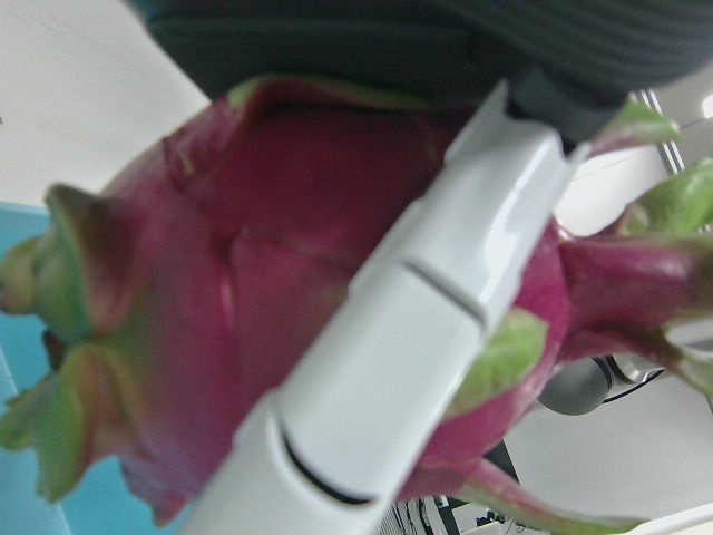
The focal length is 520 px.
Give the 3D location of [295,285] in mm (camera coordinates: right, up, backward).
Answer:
(-10, -3, -85)

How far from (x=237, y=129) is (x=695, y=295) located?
0.320 feet

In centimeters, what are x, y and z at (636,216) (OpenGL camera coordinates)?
(6.9, 1.2, -12.7)

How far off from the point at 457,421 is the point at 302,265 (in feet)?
0.13

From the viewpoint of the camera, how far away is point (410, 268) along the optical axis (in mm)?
68

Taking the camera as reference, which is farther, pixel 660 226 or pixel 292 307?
pixel 660 226

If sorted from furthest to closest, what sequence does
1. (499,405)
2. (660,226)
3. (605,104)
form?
(660,226)
(499,405)
(605,104)

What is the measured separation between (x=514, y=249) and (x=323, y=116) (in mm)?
43

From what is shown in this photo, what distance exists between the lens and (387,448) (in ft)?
0.20

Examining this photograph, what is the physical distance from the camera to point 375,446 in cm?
6.1

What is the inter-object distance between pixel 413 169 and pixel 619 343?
0.06m

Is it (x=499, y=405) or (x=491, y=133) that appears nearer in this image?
(x=491, y=133)

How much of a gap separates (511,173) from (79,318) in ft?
0.26

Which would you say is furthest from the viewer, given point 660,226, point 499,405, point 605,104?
point 660,226

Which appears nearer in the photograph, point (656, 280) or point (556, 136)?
point (556, 136)

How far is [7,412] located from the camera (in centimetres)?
12.1

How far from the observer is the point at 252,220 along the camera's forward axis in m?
0.09

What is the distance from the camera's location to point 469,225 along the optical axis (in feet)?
0.23

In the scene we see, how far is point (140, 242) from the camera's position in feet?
0.30

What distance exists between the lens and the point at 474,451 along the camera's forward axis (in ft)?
0.34

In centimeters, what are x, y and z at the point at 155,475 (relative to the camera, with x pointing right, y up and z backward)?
(-4.3, -4.5, -10.9)

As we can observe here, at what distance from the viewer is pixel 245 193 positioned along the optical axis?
8.8 centimetres

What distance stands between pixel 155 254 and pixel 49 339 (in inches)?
1.64
